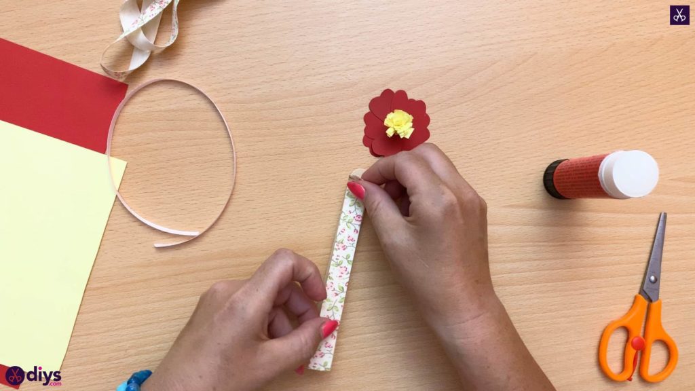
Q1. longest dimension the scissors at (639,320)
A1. 13.4 centimeters

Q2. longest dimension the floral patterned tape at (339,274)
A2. 15.1 centimeters

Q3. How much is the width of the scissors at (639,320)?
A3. 5.1 centimeters

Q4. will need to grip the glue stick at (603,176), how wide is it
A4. 3.0 centimeters

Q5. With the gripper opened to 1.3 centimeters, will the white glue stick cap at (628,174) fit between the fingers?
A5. no

